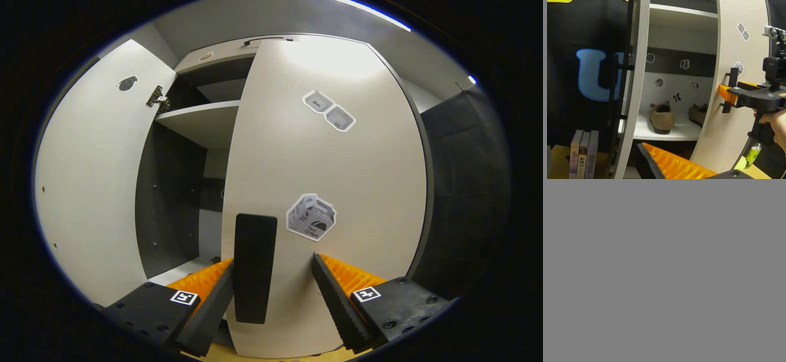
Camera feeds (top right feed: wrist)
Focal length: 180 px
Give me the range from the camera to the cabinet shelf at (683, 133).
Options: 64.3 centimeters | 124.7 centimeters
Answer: 64.3 centimeters
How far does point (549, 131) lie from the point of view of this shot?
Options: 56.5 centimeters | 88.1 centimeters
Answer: 88.1 centimeters
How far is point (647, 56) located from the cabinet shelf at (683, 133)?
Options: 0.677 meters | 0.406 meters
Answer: 0.406 meters
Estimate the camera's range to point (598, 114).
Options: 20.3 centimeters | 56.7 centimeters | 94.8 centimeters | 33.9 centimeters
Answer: 94.8 centimeters
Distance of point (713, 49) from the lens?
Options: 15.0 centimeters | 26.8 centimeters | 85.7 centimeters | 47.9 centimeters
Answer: 85.7 centimeters
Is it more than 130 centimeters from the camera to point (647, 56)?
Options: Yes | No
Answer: No
